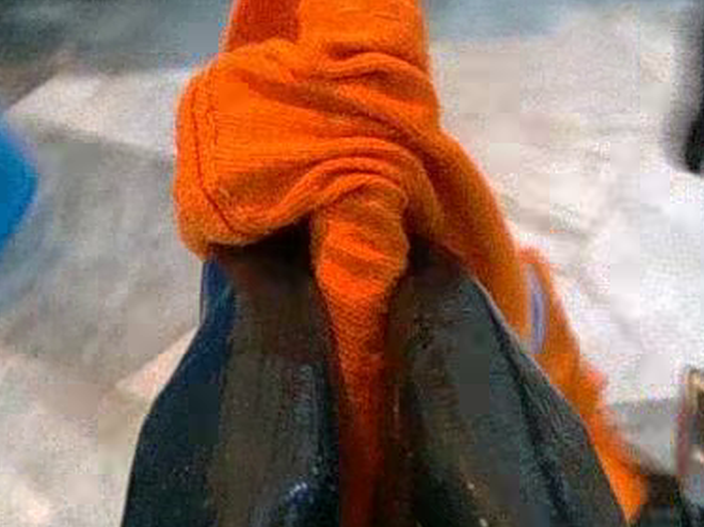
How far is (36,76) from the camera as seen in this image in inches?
40.22

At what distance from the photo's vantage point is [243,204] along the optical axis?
8.3 cm

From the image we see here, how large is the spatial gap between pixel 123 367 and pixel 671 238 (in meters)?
0.637

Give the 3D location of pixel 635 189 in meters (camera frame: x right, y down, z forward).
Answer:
(0.332, -0.090, 0.922)

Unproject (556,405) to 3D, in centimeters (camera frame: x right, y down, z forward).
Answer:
(1.7, 1.2, 6.8)

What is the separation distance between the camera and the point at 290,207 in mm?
81

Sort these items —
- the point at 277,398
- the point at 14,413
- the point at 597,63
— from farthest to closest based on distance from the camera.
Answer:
the point at 597,63 > the point at 14,413 > the point at 277,398

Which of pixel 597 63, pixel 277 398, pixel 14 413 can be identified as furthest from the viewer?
pixel 597 63

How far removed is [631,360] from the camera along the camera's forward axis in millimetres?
827

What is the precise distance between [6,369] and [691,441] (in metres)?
0.701

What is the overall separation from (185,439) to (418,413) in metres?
0.020

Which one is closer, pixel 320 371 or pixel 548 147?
pixel 320 371

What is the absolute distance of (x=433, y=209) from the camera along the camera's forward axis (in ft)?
0.282

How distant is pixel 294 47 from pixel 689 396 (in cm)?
46.6

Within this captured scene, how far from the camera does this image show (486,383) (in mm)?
66

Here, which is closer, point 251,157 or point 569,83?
point 251,157

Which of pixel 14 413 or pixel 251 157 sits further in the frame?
pixel 14 413

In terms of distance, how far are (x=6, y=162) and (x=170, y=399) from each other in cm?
82.7

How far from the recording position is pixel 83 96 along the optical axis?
1.002 m

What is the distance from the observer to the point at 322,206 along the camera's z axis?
0.265ft

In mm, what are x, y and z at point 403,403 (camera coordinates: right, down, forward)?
(4, 12, 67)

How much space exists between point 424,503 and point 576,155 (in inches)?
36.84

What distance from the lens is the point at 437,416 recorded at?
0.210 ft
